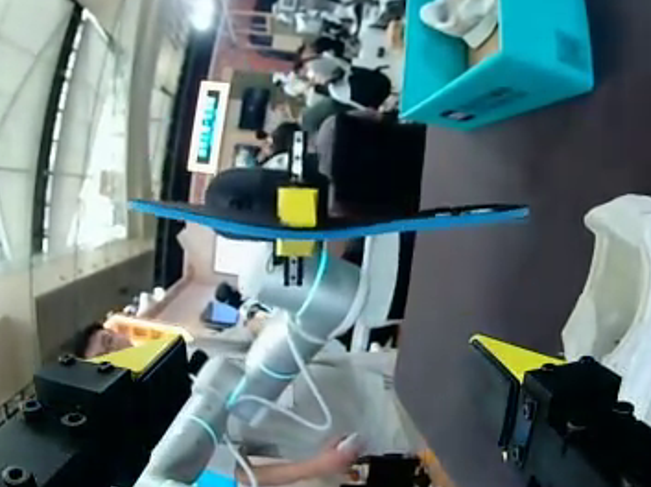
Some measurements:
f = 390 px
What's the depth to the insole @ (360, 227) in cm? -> Around 24 cm.
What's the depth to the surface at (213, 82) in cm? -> Around 684 cm.
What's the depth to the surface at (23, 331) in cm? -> Around 414 cm.
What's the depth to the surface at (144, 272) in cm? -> Around 720 cm.
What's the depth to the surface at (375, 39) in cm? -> Around 416 cm.
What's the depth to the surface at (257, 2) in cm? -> Around 581 cm.
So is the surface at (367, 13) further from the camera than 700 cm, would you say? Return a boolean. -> False
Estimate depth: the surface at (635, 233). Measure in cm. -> Around 21 cm.
